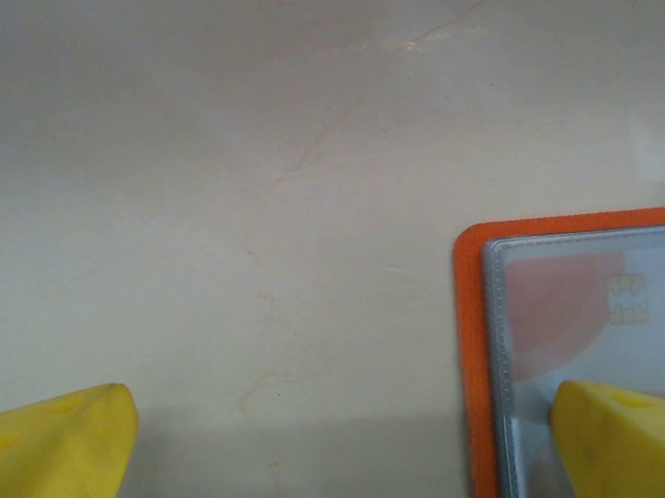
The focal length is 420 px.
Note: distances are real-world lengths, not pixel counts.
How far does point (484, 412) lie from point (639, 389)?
1.47 inches

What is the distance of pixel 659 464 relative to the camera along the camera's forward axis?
6.4 cm

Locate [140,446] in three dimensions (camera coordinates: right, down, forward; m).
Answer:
(-0.051, 0.053, 0.111)

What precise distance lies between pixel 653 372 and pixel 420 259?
0.062m

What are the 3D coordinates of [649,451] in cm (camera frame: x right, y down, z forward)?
(5.1, 3.2, 6.5)

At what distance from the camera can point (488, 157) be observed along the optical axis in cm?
10.4

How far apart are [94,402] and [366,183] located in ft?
0.252

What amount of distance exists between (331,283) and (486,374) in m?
0.045

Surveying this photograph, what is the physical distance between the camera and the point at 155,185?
0.112 metres

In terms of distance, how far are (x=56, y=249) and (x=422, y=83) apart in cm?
10.8

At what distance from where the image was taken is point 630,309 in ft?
0.328

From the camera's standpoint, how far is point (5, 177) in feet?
0.379

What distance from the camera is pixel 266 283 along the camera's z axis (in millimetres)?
109

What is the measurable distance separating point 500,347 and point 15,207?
5.30 inches

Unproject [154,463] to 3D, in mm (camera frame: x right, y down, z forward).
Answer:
(-47, 57, 110)

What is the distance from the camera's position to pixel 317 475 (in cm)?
10.6

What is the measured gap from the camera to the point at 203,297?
110mm

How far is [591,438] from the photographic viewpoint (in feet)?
0.263
